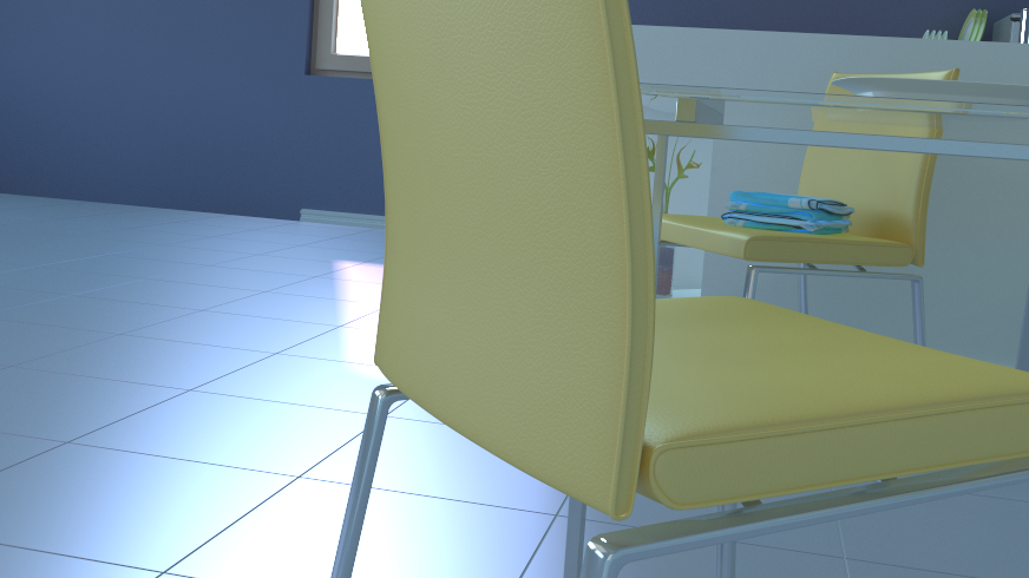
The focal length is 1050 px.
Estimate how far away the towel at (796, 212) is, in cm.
200.6
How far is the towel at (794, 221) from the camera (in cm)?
200.3
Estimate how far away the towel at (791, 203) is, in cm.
200.4
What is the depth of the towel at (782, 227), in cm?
201.0
